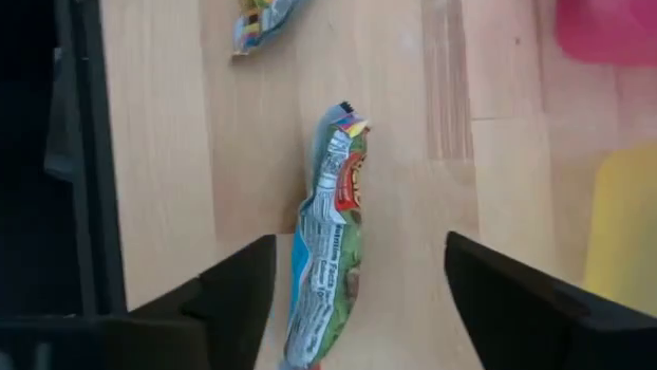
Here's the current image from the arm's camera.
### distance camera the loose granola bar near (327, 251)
About 142 mm from the camera.

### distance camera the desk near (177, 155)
About 165 mm from the camera.

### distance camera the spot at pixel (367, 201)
About 179 mm from the camera.

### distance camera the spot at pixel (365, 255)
About 179 mm from the camera.

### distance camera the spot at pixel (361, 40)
About 178 mm from the camera.

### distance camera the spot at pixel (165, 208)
About 164 mm from the camera.

